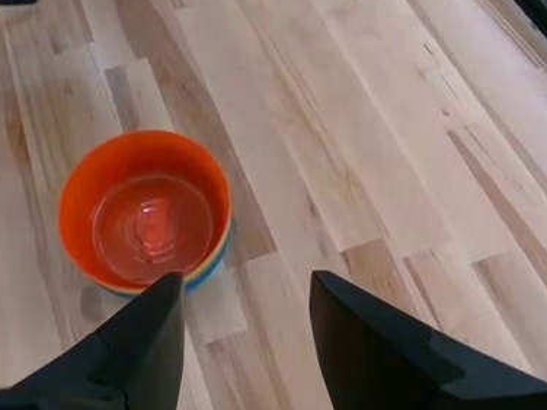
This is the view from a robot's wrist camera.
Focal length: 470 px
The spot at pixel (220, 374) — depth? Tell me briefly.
Roughly 0.342 m from the viewpoint.
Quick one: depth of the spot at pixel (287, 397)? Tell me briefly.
0.339 m, roughly.
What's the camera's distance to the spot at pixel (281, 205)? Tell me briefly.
Depth: 0.401 m.
